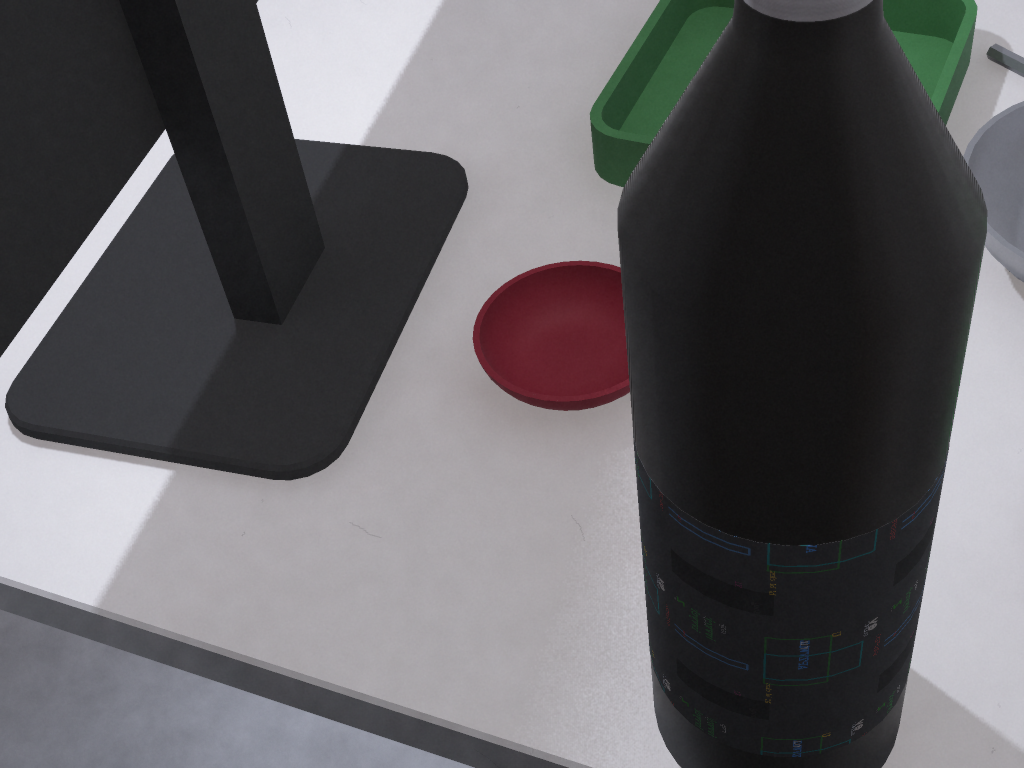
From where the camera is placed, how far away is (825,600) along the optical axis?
0.386m

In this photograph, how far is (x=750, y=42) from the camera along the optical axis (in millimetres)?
296

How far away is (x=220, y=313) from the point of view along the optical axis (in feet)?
2.199

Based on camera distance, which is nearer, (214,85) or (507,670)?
(507,670)

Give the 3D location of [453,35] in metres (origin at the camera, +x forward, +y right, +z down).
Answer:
(0.827, -0.035, -0.206)

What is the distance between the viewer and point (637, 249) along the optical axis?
0.332 m

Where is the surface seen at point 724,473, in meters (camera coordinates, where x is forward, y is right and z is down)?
(0.355, 0.054, 0.023)

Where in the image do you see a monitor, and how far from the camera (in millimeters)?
(156,285), 690 millimeters

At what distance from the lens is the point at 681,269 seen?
32.0 centimetres

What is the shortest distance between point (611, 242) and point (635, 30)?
0.600 feet

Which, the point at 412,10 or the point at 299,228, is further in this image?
the point at 412,10

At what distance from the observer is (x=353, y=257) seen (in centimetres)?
68.7

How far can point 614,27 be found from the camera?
814mm

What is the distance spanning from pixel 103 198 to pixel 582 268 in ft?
0.706

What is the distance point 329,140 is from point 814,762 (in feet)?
1.487

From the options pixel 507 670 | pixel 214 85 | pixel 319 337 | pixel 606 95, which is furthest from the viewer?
pixel 606 95

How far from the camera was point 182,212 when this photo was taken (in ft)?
2.383

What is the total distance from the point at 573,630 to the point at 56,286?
34.1cm
